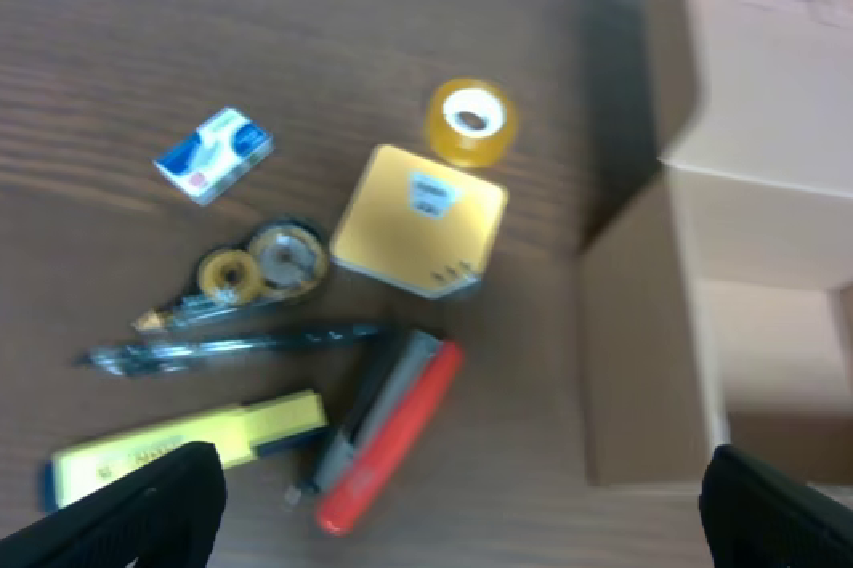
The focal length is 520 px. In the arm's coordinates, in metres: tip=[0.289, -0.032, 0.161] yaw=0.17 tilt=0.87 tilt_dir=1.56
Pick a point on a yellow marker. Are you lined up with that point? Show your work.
Yellow marker: pixel (239, 429)
Spot straight below the gripper: (381, 491)
Error right in the image ≈ -0.065 m
Error up in the image ≈ 0.025 m
Image right, in the arm's axes = (cos(yaw), sin(yaw)) = (cos(0.17), sin(0.17)) = (0.986, 0.169)
Image up, in the arm's axes = (-sin(yaw), cos(yaw)) = (-0.169, 0.986)
Move = error right × image right + error up × image up = -0.065 × (0.986, 0.169) + 0.025 × (-0.169, 0.986) = (-0.068, 0.014) m
Goal = tip + move = (0.289, -0.032) + (-0.068, 0.014) = (0.221, -0.018) m
Distance to move = √((-0.068)² + 0.014²) = 0.069 m
Lined up (within 0.02 m)? 0.069 ≥ 0.02, so no
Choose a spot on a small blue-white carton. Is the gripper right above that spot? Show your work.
Small blue-white carton: pixel (228, 143)
Spot straight below the gripper: (381, 491)
Error right in the image ≈ -0.094 m
Error up in the image ≈ 0.173 m
Image right, in the arm's axes = (cos(yaw), sin(yaw)) = (cos(0.17), sin(0.17)) = (0.986, 0.169)
Image up, in the arm's axes = (-sin(yaw), cos(yaw)) = (-0.169, 0.986)
Move = error right × image right + error up × image up = -0.094 × (0.986, 0.169) + 0.173 × (-0.169, 0.986) = (-0.122, 0.155) m
Goal = tip + move = (0.289, -0.032) + (-0.122, 0.155) = (0.167, 0.123) m
Distance to move = √((-0.122)² + 0.155²) = 0.197 m
Lined up (within 0.02 m)? 0.197 ≥ 0.02, so no
